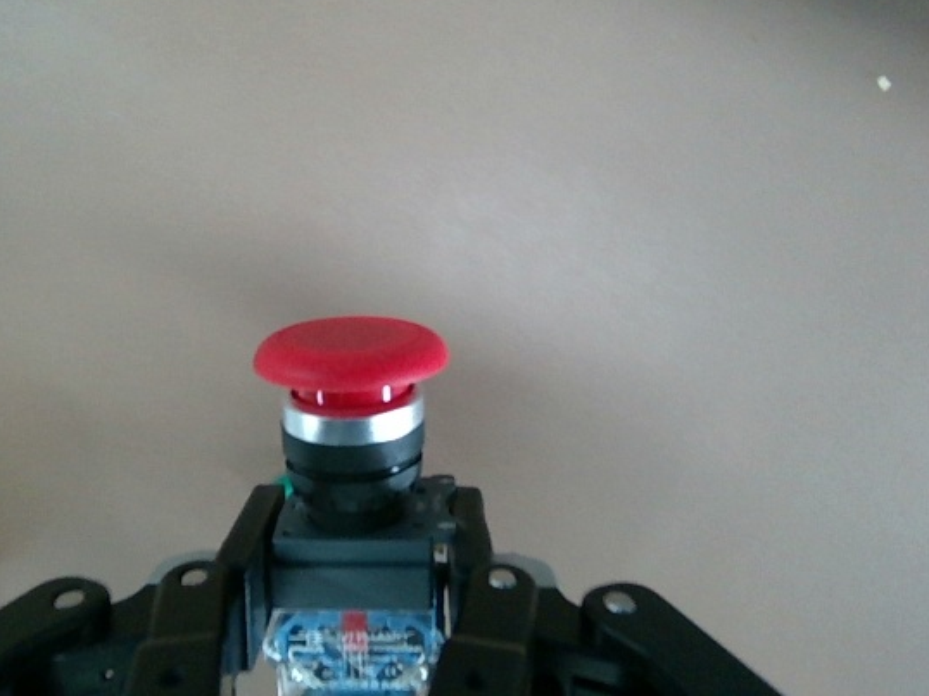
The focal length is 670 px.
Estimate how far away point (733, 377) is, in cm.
41.4
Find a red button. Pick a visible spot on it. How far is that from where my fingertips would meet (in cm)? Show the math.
Where the fingertips would meet: at (369, 527), depth: about 16.4 cm
Red button: at (351, 354), depth: about 13.3 cm
Forward = object depth - fingertip depth = 13.3 - 16.4 = -3.1 cm
Right of the fingertips: about -0.2 cm
Down from the fingertips: about -4.6 cm
Total distance = sqrt(forward^2 + right^2 + down^2) = sqrt((-3.1)^2 + (-0.2)^2 + (-4.6)^2) = 5.6 cm
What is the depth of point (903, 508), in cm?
40.7
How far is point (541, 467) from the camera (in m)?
0.43
